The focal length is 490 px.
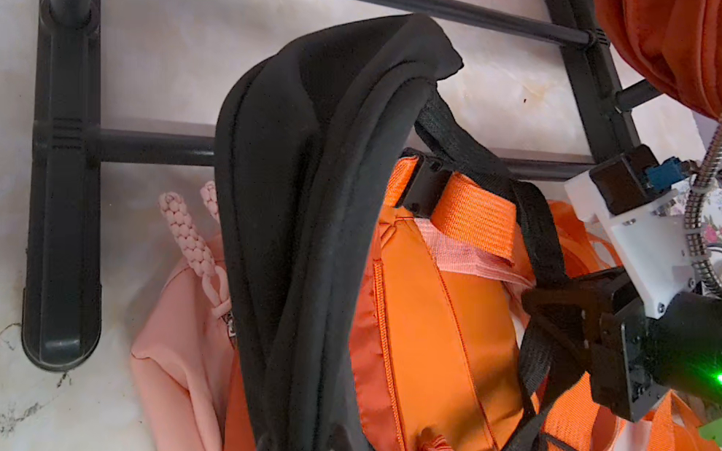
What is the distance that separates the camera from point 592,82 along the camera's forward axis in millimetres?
595

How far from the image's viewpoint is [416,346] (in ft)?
1.14

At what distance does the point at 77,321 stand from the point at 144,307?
55 millimetres

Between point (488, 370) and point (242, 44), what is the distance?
305 mm

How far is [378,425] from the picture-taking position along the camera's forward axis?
0.924 ft

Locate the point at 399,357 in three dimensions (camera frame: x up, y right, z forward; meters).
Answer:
(-0.080, 0.022, 0.335)

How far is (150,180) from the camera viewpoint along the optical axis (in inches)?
12.25

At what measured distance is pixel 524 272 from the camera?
413 millimetres

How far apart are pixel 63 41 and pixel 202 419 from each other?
0.22 m

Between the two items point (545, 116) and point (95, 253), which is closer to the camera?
point (95, 253)

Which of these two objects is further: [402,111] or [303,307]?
[402,111]

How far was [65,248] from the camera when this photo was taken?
0.24 m

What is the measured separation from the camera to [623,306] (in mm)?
344

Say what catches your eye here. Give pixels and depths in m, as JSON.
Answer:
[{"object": "pink bag", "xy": [186, 373], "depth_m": 0.254}]

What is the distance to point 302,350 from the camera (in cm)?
9.1

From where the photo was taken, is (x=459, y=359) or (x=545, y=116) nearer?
(x=459, y=359)

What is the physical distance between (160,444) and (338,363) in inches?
8.16

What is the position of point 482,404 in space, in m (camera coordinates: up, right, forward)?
(-0.121, 0.085, 0.385)
